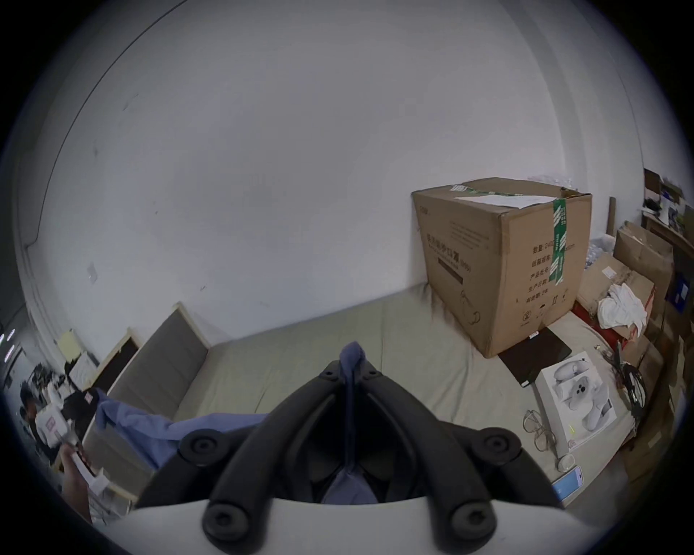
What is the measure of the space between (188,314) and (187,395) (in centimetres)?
53.9

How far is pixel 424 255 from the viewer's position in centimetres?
104.2

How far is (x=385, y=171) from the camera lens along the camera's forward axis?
0.85m

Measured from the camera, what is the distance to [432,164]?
0.84 metres

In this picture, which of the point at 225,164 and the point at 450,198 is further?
the point at 225,164

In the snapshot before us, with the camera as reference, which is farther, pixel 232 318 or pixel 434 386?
pixel 232 318

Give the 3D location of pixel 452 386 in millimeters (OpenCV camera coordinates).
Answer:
(335, 345, 540)

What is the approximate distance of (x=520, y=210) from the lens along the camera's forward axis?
355mm

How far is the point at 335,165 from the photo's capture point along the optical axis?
0.83 m

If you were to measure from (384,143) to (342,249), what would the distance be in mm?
548

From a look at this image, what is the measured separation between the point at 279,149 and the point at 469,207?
2.641 feet

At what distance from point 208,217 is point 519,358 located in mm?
1481

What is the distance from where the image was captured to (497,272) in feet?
1.44

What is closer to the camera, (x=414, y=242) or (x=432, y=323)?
(x=432, y=323)

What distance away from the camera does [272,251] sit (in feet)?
3.23

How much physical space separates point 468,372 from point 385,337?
0.38 m

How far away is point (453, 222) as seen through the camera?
2.004ft

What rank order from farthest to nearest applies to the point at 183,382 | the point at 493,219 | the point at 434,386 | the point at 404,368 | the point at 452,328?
the point at 183,382 → the point at 452,328 → the point at 404,368 → the point at 434,386 → the point at 493,219

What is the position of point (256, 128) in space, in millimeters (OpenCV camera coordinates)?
(-414, -683, 720)

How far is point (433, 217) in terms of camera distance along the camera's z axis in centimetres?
76.7

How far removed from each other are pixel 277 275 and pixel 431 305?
791 millimetres

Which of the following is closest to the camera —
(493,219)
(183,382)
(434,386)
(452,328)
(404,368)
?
(493,219)

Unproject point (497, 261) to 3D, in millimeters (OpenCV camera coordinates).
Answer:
(382, -42, 430)
